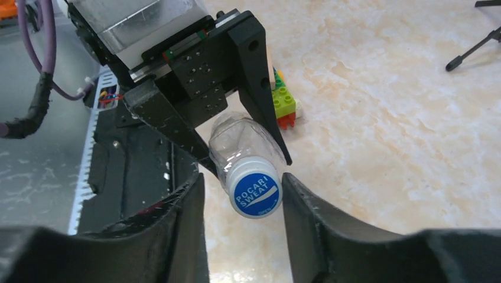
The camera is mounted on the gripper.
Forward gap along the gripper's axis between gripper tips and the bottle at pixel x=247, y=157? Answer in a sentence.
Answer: The approach-axis offset between the TCP and the bottle at pixel x=247, y=157 is 0.5 inches.
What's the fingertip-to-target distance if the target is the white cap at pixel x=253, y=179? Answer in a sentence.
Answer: From the fingertips, the distance to the white cap at pixel x=253, y=179 comes to 0.6 inches.
